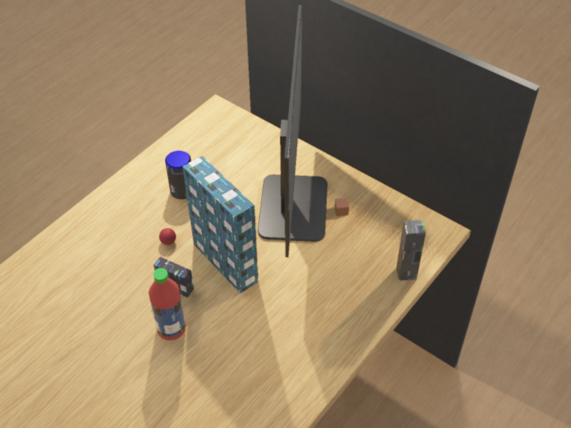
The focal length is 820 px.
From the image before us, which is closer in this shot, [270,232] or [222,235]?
[222,235]

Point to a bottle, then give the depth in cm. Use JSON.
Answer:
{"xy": [166, 306], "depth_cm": 175.2}

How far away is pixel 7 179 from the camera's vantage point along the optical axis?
340.8 centimetres

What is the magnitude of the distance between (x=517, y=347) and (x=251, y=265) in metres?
1.367

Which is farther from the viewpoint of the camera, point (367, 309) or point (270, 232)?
point (270, 232)

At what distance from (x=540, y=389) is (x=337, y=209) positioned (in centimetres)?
116.7

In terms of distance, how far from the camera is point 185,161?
2053mm

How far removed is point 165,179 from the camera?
7.154 ft

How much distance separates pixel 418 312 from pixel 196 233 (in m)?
1.048

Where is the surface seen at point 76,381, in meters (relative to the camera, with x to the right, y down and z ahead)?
(-0.457, 0.365, 1.785)

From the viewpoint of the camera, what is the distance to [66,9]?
419.1 centimetres

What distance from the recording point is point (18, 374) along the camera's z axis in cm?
179.7

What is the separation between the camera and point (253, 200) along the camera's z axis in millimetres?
2129

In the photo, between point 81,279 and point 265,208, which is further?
point 265,208

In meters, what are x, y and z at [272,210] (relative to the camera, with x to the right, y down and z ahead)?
(-0.034, -0.008, 2.093)

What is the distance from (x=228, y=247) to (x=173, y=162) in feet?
1.075

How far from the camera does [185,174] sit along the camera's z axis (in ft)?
6.007

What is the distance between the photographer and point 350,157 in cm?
245.9
